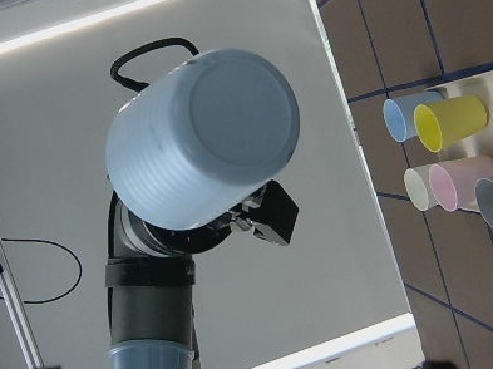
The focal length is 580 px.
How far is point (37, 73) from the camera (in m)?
2.462
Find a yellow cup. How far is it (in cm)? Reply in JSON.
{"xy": [448, 121], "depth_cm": 86.0}
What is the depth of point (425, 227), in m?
1.221
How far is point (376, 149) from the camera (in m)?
1.344
